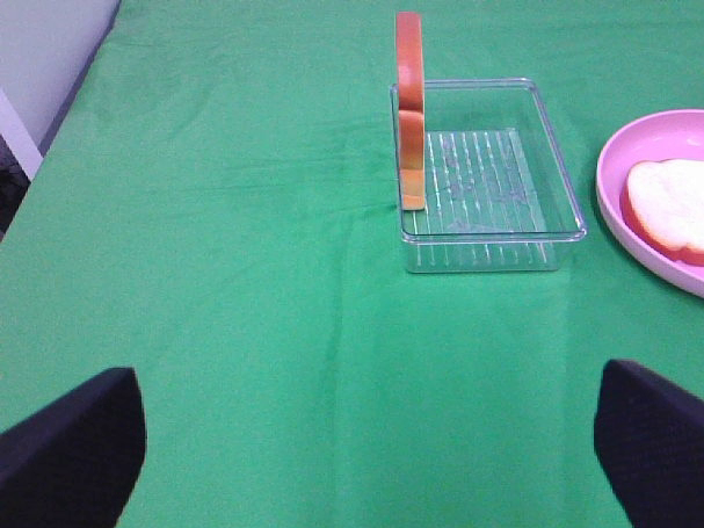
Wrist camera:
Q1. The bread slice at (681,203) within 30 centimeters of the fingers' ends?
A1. No

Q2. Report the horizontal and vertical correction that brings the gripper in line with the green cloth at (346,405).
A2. 1.2 centimeters to the left, 15.7 centimeters down

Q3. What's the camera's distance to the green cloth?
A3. 38.0 centimeters

